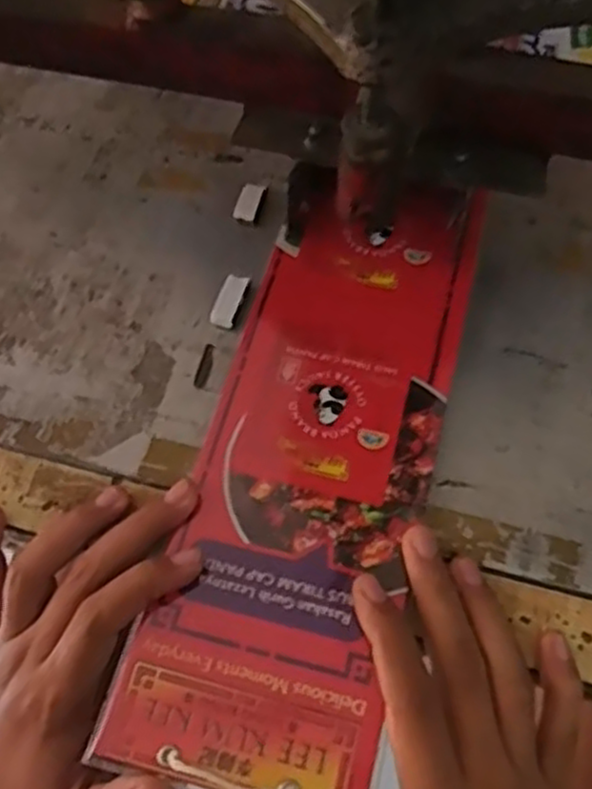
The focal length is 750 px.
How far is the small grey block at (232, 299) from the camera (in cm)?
38.4
